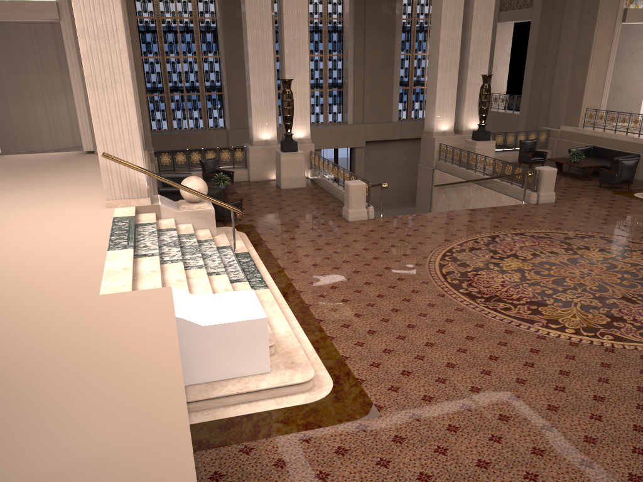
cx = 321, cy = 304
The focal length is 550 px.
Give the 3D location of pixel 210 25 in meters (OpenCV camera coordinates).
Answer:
(-4.26, -10.66, 21.13)

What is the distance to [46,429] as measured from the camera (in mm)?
3825

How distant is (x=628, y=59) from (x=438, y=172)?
1172 cm

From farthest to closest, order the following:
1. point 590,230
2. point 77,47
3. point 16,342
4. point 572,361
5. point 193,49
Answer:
point 193,49 → point 77,47 → point 590,230 → point 572,361 → point 16,342

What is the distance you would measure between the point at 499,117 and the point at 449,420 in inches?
783

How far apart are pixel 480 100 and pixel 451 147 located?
1.80m

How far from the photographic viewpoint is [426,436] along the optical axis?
17.2ft

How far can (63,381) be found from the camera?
4393 millimetres

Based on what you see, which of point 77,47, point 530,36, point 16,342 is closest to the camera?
point 16,342

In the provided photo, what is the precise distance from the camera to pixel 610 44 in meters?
17.3

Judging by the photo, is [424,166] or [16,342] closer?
[16,342]

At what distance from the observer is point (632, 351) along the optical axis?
6710 mm

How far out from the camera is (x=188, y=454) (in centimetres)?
357

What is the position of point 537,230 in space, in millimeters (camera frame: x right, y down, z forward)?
(4452, -1538, 11419)

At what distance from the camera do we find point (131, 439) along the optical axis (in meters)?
3.71

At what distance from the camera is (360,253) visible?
1017cm

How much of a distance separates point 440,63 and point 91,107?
11511 millimetres

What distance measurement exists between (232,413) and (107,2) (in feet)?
22.2

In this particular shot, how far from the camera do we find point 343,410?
566 centimetres

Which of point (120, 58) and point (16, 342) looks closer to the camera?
point (16, 342)

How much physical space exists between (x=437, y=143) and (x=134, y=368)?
15.0 metres

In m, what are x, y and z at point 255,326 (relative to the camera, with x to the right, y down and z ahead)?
(-0.69, 0.23, 5.80)

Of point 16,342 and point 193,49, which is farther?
point 193,49
